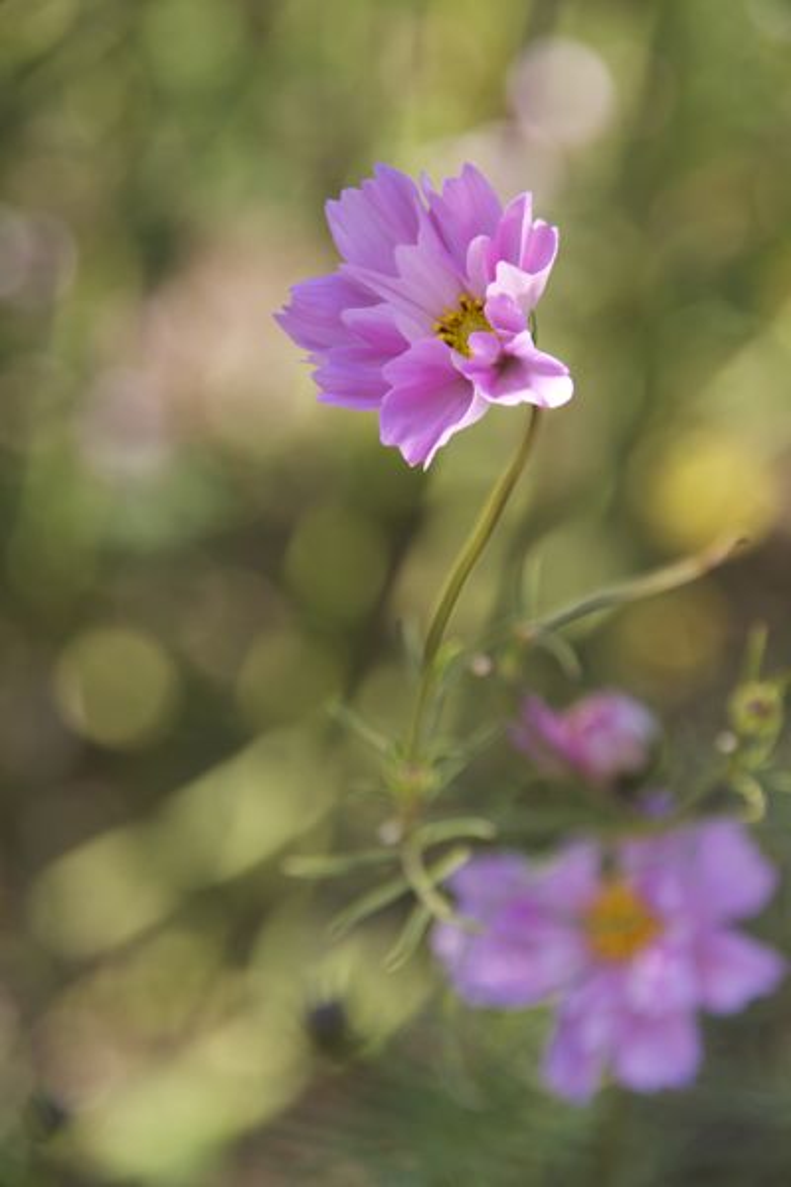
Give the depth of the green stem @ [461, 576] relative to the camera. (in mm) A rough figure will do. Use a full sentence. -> The green stem @ [461, 576] has a depth from the camera of 410 mm.
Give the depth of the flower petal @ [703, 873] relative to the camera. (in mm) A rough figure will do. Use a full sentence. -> The flower petal @ [703, 873] has a depth from the camera of 516 mm.
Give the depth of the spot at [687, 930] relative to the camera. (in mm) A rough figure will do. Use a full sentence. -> The spot at [687, 930] has a depth from the camera of 519 mm.
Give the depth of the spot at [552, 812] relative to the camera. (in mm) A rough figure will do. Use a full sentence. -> The spot at [552, 812] has a depth from the camera of 498 mm.
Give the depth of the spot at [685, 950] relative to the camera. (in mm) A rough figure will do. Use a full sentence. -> The spot at [685, 950] has a depth from the camera of 517 mm.
